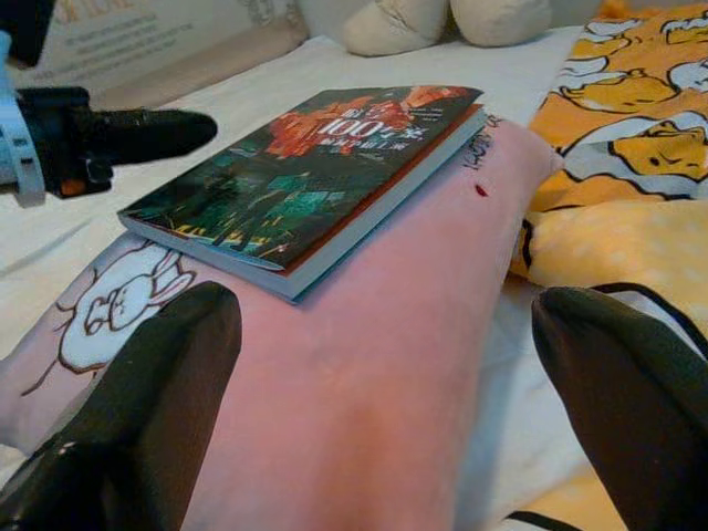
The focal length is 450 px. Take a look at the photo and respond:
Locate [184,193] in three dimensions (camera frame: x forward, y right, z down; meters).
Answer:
(0.272, -0.103, -0.041)

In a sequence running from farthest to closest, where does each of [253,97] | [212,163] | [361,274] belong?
[253,97], [212,163], [361,274]

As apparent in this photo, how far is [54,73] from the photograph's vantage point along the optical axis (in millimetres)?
852

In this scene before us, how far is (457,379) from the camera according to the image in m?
0.204

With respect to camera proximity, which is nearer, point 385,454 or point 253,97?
point 385,454

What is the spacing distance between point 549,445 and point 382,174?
0.549ft

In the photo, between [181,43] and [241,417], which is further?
[181,43]

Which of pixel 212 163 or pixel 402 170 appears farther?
pixel 212 163

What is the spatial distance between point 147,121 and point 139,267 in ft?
0.273

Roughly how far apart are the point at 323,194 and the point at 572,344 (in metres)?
0.166

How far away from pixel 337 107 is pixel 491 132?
115 mm

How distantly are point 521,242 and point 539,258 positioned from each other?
2.4 centimetres

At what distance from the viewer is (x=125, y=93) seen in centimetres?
95.7

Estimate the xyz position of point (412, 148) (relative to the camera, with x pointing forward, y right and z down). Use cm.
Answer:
(25.6, 3.3, -6.4)

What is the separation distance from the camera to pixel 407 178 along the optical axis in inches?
9.56

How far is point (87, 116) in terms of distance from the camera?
236 mm

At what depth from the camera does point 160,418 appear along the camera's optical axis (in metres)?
0.063

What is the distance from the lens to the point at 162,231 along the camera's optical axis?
23.9cm

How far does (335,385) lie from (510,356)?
0.161 metres

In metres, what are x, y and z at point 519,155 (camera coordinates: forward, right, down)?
(0.334, 0.123, -0.079)

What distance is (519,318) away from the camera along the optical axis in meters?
0.322

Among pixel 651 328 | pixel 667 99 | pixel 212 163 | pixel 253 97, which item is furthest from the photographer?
pixel 253 97

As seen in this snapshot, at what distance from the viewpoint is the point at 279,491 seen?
16.1 centimetres
